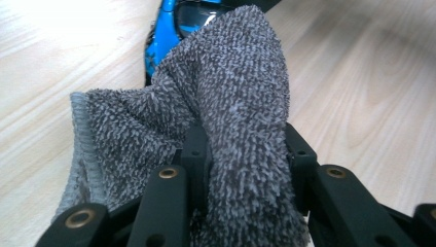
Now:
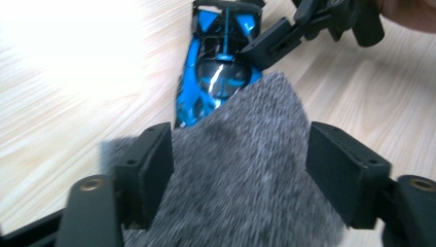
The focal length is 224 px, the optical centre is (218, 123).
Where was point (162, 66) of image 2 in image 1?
[134, 12]
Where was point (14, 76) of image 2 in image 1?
out of view
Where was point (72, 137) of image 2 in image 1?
[7, 93]
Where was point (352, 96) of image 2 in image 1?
[357, 63]
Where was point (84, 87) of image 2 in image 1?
[28, 31]
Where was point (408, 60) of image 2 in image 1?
[420, 27]
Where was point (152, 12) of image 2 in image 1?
out of view
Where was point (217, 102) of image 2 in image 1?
moved
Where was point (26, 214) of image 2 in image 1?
out of view
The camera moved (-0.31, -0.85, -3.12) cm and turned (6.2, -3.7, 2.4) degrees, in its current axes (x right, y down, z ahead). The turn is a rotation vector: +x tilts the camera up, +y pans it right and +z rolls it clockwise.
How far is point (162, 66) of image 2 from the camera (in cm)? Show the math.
Same point in image 1: (134, 12)
Lens distortion: small
With the camera's turn undone = (134, 12) rotated by (-6.2, 3.7, -2.4) degrees = (150, 46)
Disparity in y = 46 − 66 = -20 px
Pixels from centre = 46 − 123 = -77 px
Depth = (focal length × move down − pixels from centre × move ahead) ÷ disparity = (224 × (-0.85) − (-77) × (-3.12)) ÷ (-20) = (-190.4 − 240.24) ÷ (-20) = -430.64 ÷ (-20) = 21.5 cm
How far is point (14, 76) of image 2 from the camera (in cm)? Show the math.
Same point in image 1: out of view, so can't triangulate
Depth by eye ≈ 19.2 cm
